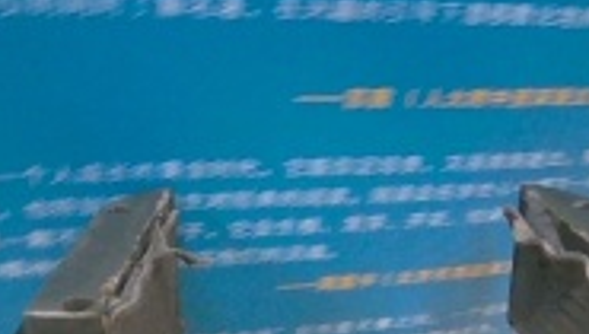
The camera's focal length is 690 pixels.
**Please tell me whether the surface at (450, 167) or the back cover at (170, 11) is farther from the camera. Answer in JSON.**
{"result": "surface at (450, 167)"}

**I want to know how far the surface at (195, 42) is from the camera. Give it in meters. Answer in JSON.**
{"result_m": 0.102}

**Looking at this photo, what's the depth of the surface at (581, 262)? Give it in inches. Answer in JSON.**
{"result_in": 3.2}

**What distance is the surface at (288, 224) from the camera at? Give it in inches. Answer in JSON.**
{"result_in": 4.9}

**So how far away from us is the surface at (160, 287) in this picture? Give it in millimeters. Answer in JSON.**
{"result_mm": 82}

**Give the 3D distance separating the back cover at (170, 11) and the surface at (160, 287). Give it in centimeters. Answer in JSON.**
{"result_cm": 4.0}

